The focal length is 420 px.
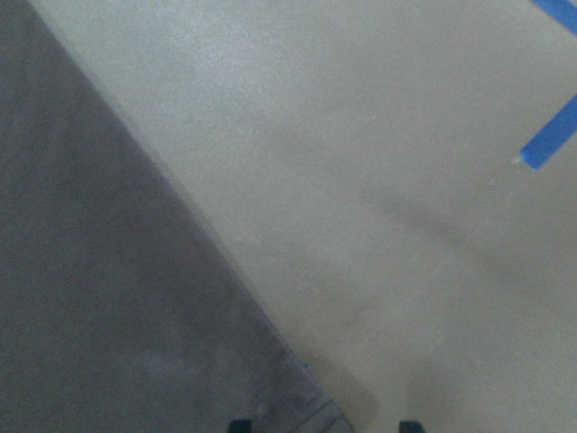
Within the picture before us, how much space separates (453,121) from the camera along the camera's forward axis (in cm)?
17.2

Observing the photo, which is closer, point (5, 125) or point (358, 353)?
point (358, 353)

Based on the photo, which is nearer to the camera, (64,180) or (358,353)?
(358,353)

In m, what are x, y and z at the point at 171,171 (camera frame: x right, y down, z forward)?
(-0.051, -0.019, 0.180)

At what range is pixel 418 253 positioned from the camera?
0.539ft

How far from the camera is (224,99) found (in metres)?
0.18

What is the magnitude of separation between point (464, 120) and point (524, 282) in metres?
0.07

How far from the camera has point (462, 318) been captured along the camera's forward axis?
158mm

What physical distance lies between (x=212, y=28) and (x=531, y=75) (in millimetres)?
139

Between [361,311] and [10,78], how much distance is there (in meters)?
0.19

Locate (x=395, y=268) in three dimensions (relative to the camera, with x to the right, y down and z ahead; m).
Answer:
(0.042, 0.021, 0.164)

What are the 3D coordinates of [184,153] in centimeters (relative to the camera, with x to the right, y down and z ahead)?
(-4.6, -2.7, 18.1)

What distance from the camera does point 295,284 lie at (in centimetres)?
16.7

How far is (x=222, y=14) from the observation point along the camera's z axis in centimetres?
19.1

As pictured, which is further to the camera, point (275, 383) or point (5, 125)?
point (5, 125)

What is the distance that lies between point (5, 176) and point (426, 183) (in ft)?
0.60

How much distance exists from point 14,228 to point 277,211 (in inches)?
4.52

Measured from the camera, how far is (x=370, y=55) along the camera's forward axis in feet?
0.59

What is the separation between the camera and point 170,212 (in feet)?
0.58

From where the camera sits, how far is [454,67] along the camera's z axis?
0.18 meters

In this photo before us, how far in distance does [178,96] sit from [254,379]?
0.12m
